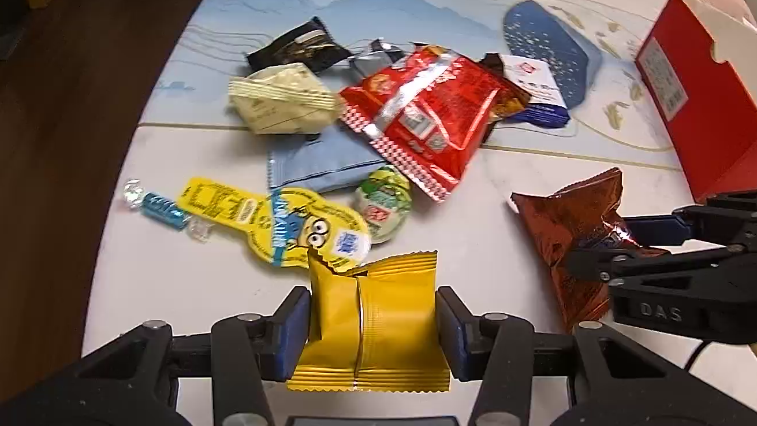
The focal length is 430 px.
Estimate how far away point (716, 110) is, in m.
0.297
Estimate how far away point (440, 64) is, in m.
0.291
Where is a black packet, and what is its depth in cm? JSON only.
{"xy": [308, 44], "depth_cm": 31.6}
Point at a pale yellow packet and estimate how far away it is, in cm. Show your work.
Location: (285, 99)
Edge pixels: (231, 99), (341, 97)
Size in pixels = sqrt((341 - 231)^2 + (99 - 97)^2) = 110 px
Real size ≈ 6.9 cm
Depth = focal length * real size / size in pixels = 430 * 6.9 / 110 = 27.0 cm
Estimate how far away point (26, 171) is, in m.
1.063
